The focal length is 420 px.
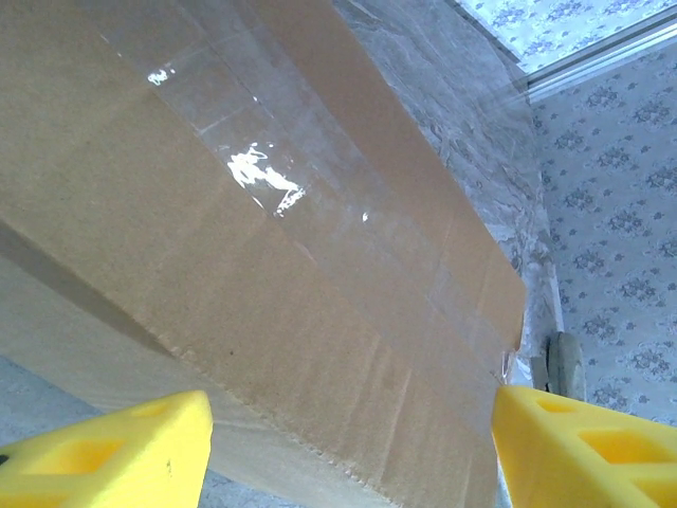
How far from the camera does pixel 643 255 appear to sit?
67.6cm

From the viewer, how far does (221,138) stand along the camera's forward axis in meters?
0.102

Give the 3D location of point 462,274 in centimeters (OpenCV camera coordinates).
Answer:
(4.9, 0.8, 17.2)

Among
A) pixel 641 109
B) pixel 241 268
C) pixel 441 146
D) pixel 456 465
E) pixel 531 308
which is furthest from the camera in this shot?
pixel 641 109

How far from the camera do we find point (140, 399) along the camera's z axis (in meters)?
0.141

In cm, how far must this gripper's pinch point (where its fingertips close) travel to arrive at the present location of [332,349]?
2.6

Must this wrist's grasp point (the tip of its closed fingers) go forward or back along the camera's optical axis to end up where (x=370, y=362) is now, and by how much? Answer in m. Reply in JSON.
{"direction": "forward", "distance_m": 0.033}

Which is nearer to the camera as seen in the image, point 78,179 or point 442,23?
point 78,179

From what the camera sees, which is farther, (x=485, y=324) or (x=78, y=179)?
(x=485, y=324)

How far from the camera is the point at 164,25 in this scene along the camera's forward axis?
97mm

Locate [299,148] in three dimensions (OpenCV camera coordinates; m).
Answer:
(-0.013, -0.031, 0.120)

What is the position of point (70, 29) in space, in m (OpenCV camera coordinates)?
(-0.055, -0.045, 0.082)

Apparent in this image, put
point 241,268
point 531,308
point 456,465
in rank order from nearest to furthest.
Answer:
1. point 241,268
2. point 456,465
3. point 531,308

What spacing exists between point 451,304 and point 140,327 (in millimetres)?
114

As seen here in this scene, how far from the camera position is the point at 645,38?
2.234 feet

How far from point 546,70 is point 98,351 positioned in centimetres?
90.3

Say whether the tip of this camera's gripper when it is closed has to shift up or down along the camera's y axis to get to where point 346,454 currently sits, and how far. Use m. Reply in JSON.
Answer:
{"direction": "down", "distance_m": 0.021}

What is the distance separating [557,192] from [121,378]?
0.827 metres

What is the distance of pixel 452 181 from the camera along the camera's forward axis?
0.595 feet

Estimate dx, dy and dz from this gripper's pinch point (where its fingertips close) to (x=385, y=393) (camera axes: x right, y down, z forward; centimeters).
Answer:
(1.2, 0.8, 3.6)

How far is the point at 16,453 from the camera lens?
0.212 feet

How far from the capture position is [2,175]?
0.233 feet

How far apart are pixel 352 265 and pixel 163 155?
61 mm

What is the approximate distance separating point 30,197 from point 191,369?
0.149ft

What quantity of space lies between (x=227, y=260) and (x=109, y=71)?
4.7 centimetres

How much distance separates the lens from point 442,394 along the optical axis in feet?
0.489

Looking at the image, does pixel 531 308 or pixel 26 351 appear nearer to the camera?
pixel 26 351
